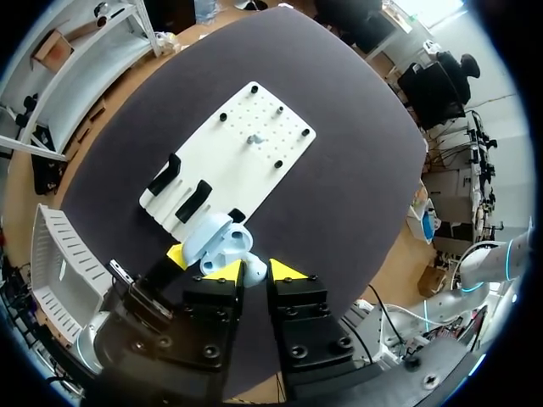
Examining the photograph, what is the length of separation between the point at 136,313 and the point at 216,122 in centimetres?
28.9

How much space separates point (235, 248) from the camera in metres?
0.13

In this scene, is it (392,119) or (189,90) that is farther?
(392,119)

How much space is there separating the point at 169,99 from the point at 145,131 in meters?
0.07

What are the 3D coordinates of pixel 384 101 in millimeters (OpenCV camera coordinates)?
(353, -276, 366)

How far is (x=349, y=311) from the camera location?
1.711 ft

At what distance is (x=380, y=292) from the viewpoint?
1.27 m

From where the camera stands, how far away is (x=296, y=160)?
30.6 centimetres

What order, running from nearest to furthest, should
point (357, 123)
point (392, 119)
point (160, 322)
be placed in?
point (160, 322) → point (357, 123) → point (392, 119)

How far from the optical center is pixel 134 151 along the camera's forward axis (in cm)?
25.2

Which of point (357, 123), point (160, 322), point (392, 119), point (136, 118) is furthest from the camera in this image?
point (392, 119)

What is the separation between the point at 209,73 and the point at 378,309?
0.78 metres

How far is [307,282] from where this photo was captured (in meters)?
0.08

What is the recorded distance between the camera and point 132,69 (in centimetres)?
87.0

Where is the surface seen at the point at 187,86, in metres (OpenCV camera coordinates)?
(-0.139, -0.209, 0.270)

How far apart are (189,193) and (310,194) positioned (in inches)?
8.06

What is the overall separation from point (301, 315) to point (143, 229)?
0.29 metres

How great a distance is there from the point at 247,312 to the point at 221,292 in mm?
273

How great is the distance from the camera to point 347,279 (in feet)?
1.08

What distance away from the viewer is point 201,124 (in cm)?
27.6

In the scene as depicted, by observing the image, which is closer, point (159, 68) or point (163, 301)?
point (163, 301)

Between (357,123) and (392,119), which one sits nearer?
(357,123)

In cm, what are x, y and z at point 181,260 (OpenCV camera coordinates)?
(-6.5, 5.1, 13.1)
